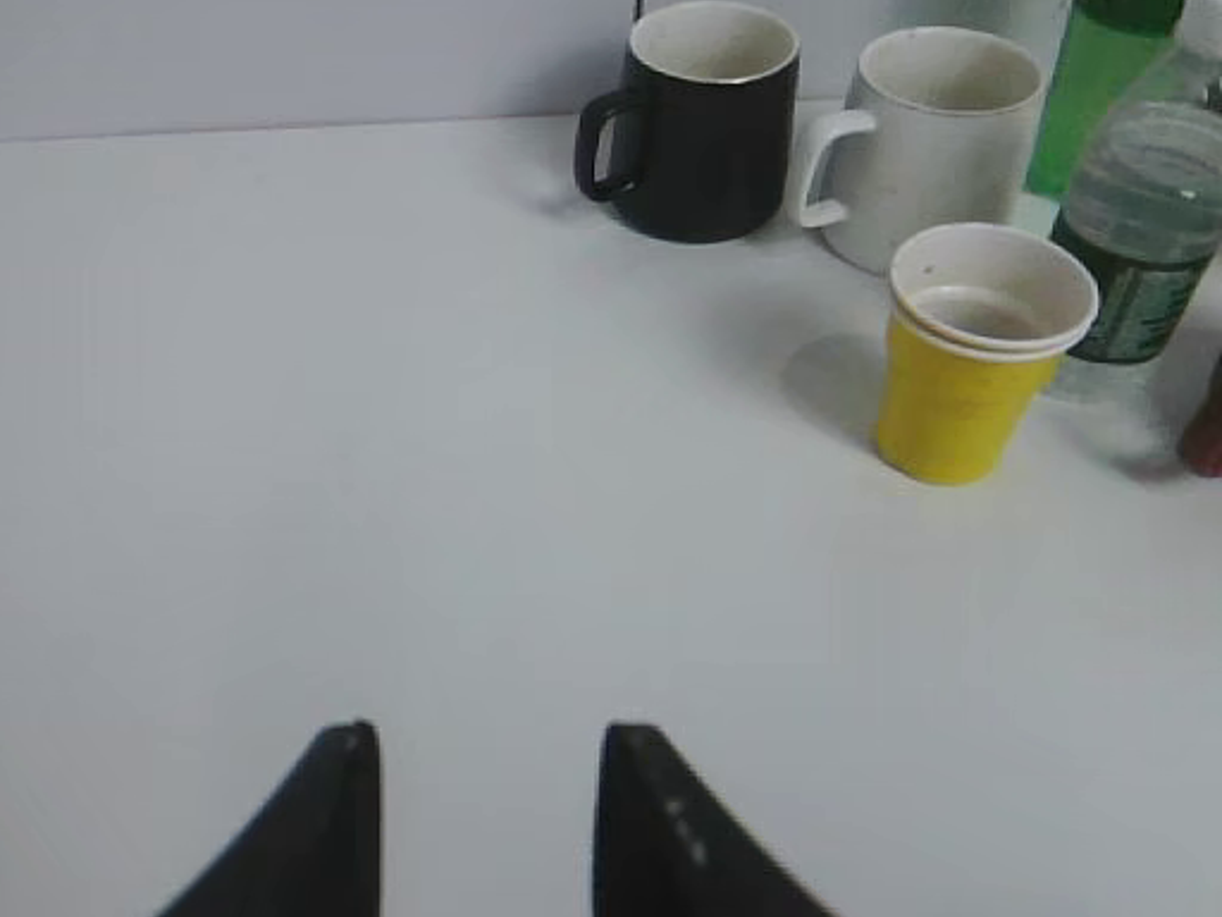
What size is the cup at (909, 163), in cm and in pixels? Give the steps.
True size ≈ 12.0 cm
Opposite edges: (873, 272), (954, 29)
Size in pixels = √((954 - 873)² + (272 - 29)²) = 256 px
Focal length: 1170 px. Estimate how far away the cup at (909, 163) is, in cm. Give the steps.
Distance = focal length · true size / size in pixels = 1170 · 12.0 / 256 = 54.8 cm
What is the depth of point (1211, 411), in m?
0.441
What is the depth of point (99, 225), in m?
0.615
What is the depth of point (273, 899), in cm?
8.2
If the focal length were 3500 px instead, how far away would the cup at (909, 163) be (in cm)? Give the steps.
Distance = focal length · true size / size in pixels = 3500 · 12.0 / 256 = 164.1 cm
